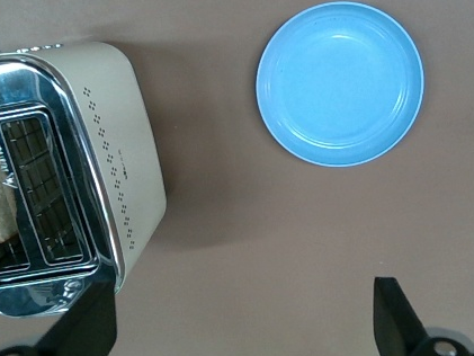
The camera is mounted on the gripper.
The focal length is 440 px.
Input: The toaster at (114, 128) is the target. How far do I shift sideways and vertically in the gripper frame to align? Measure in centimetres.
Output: 15.2 to the left and 3.1 up
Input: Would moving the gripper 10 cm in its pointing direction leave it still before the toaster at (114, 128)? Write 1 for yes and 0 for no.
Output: 1
